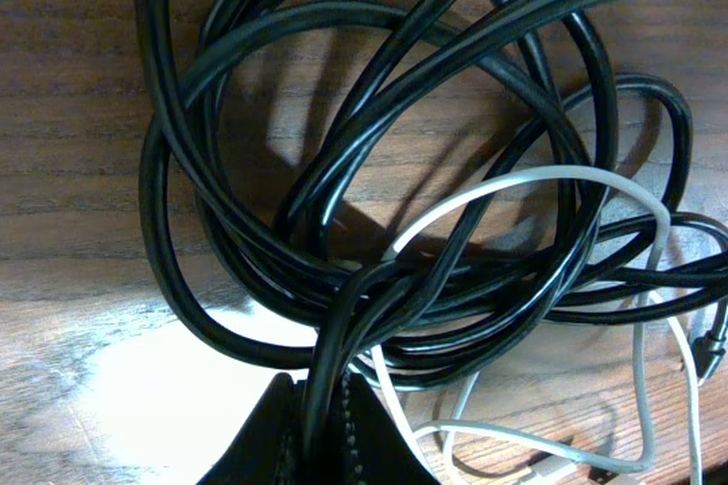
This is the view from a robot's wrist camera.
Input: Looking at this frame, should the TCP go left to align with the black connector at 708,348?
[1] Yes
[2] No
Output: 2
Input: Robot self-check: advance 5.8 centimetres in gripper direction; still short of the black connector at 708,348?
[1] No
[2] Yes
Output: 2
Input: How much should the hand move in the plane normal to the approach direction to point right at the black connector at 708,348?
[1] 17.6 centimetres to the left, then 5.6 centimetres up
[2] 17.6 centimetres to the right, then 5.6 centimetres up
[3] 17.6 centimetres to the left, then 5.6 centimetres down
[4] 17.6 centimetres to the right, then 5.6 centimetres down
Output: 4
